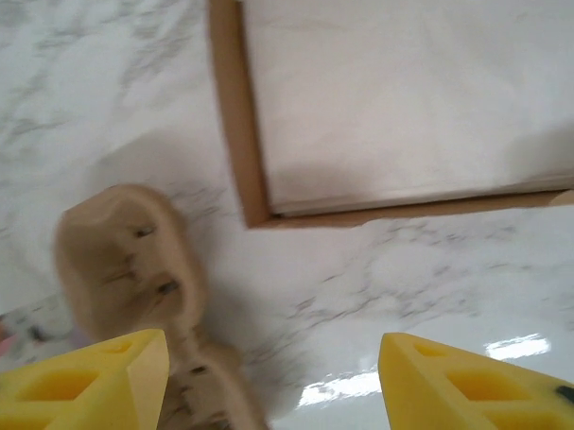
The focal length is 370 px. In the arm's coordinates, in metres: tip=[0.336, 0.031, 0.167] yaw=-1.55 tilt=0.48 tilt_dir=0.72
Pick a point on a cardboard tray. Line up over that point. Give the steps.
Cardboard tray: pixel (226, 30)
Where the gripper would land: (351, 246)
Error right in the picture ≈ -0.066 m
Error up in the picture ≈ 0.127 m
Picture right, in the arm's axes = (cos(yaw), sin(yaw)) = (cos(-1.55), sin(-1.55)) = (0.021, -1.000)
Picture up, in the arm's axes = (-sin(yaw), cos(yaw)) = (1.000, 0.021)
Move = error right × picture right + error up × picture up = -0.066 × (0.021, -1.000) + 0.127 × (1.000, 0.021) = (0.126, 0.069) m
Target = tip + move = (0.336, 0.031) + (0.126, 0.069) = (0.462, 0.100) m
Length of the move = √(0.126² + 0.069²) = 0.144 m
Lined up to begin with (within 0.02 m)? 0.144 ≥ 0.02, so no
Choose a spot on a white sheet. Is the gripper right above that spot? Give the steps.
White sheet: pixel (408, 89)
Where the gripper would land: (351, 246)
Error right in the picture ≈ 0.033 m
Error up in the picture ≈ 0.092 m
Picture right, in the arm's axes = (cos(yaw), sin(yaw)) = (cos(-1.55), sin(-1.55)) = (0.021, -1.000)
Picture up, in the arm's axes = (-sin(yaw), cos(yaw)) = (1.000, 0.021)
Move = error right × picture right + error up × picture up = 0.033 × (0.021, -1.000) + 0.092 × (1.000, 0.021) = (0.093, -0.031) m
Target = tip + move = (0.336, 0.031) + (0.093, -0.031) = (0.429, 0.000) m
Length of the move = √(0.093² + (-0.031)²) = 0.098 m
Lined up (within 0.02 m)? 0.098 ≥ 0.02, so no
